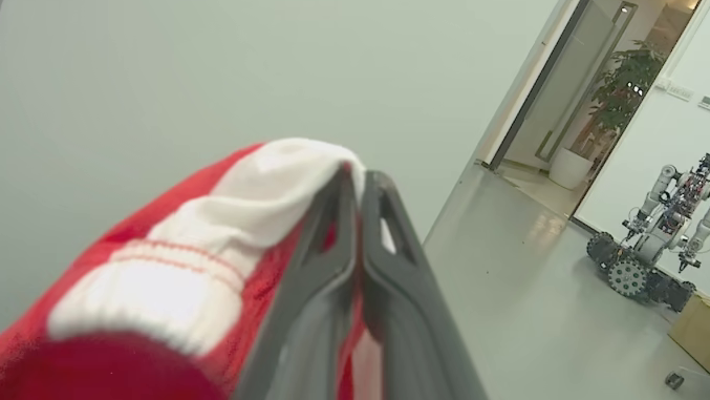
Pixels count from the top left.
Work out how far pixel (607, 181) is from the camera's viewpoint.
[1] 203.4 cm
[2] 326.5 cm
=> [2] 326.5 cm
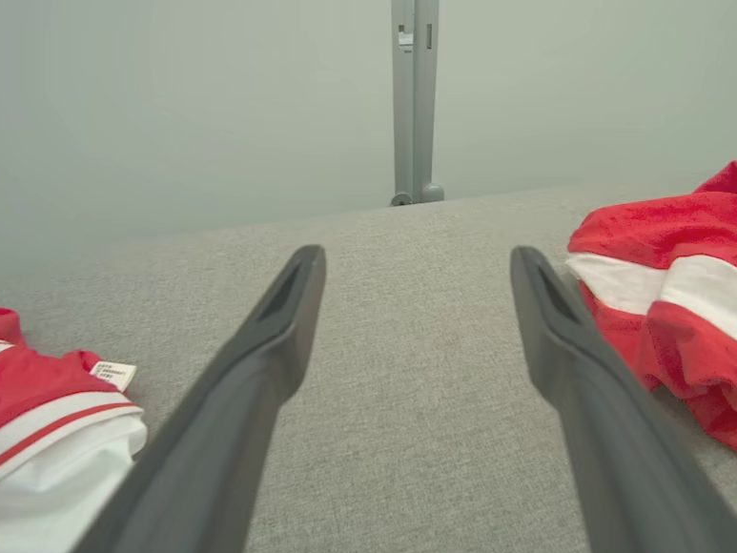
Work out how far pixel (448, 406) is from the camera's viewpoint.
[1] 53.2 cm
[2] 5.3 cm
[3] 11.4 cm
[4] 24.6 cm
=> [4] 24.6 cm
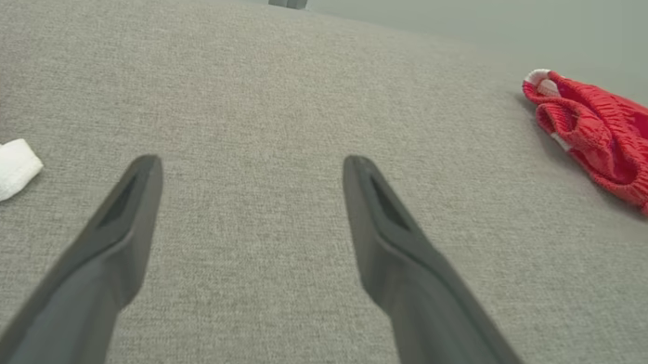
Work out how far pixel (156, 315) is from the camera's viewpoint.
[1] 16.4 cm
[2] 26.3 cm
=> [1] 16.4 cm
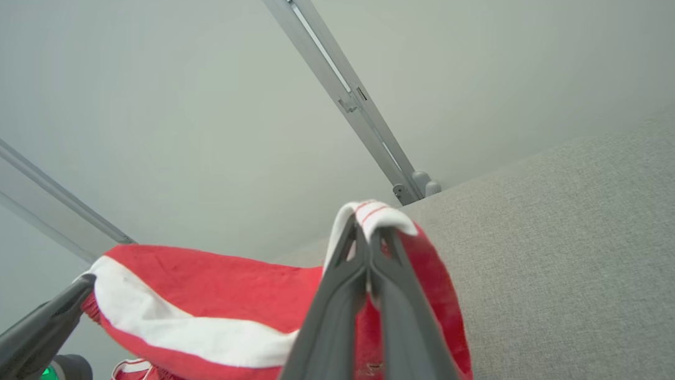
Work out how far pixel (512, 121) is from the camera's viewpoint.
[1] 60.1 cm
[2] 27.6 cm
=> [1] 60.1 cm
